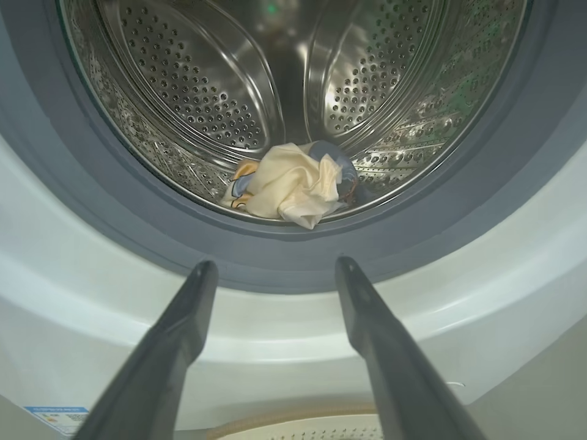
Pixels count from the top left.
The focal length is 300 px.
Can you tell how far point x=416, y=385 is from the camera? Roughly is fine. 6 centimetres
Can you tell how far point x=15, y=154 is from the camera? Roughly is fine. 15 centimetres
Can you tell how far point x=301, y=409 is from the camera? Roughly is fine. 33 centimetres
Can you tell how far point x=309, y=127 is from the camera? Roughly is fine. 52 centimetres
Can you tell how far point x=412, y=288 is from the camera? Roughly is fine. 26 centimetres
